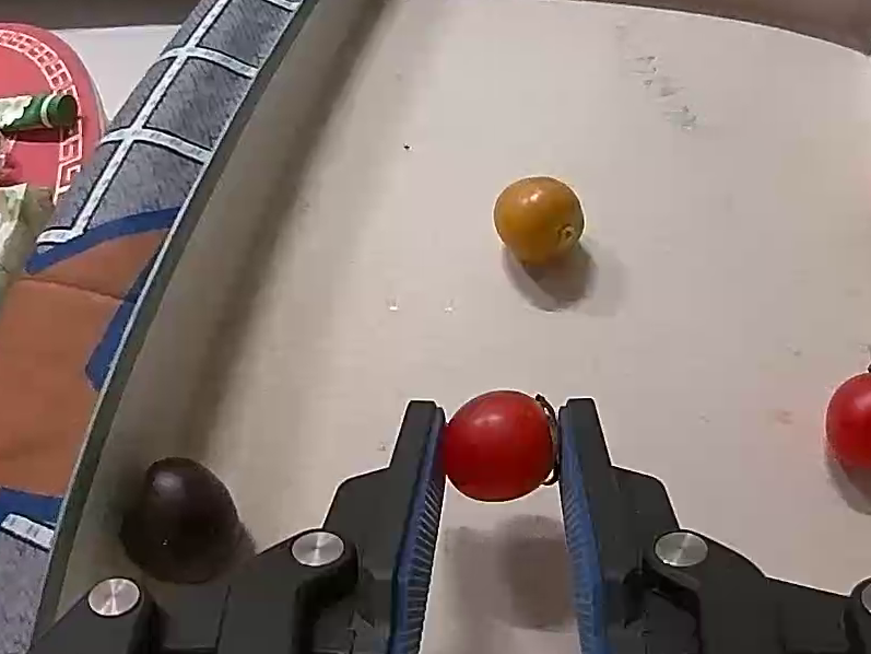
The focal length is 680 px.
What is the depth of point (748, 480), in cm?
14.0
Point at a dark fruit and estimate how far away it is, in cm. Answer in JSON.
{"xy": [178, 520], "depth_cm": 11.6}
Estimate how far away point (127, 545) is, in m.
0.114
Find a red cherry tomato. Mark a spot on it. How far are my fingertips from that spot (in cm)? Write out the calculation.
Where the fingertips would meet: pixel (502, 422), depth ≈ 13.1 cm
Red cherry tomato: pixel (498, 446), depth ≈ 10.9 cm
Forward = object depth - fingertip depth = 10.9 - 13.1 = -2.2 cm
Right of the fingertips ≈ 0.0 cm
Down from the fingertips ≈ -0.2 cm
Straight-line distance = √(forward² + right² + down²) = √((-2.2)² + 0.0² + (-0.2)²) = 2.2 cm
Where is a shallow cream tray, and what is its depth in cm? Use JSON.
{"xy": [659, 113], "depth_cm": 20.9}
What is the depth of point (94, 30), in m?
1.147
